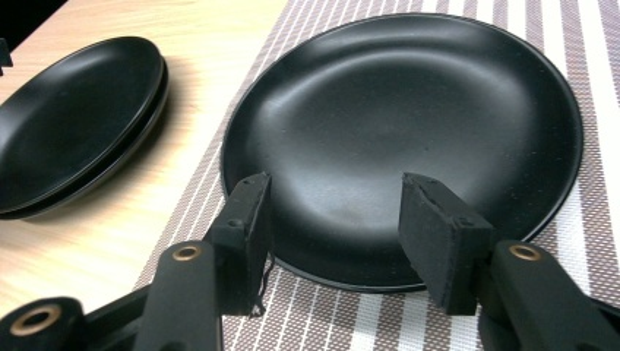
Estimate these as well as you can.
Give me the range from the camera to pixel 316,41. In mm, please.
260 mm.
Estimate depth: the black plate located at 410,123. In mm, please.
214 mm.
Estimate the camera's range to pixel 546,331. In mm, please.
48 mm.
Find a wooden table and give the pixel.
94,256
